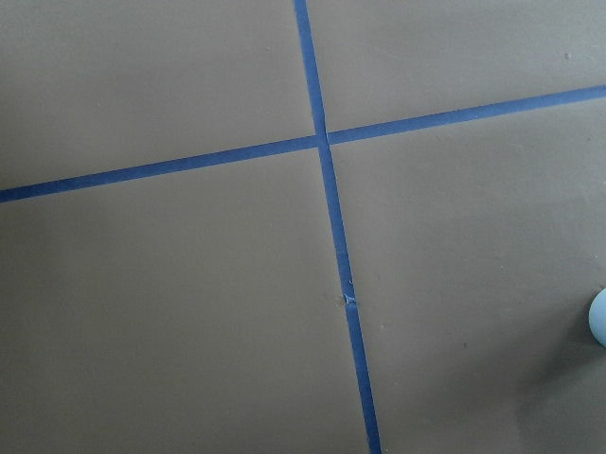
<question>Say whether the point at [436, 351] is located less than 60 cm from the camera that shot this.</question>
<answer>Yes</answer>
<question>Please tell me the depth of the point at [254, 187] as seen from the camera. Report lengths in cm. Leave out the unit.</question>
<answer>36.1</answer>
<question>I need to know if the point at [426, 191] is closer than 50 cm to the camera.</question>
<answer>Yes</answer>
<question>From where this photo was taken, how far away is the point at [235, 152]? Report lengths in cm. Leave out the unit.</question>
<answer>36.0</answer>
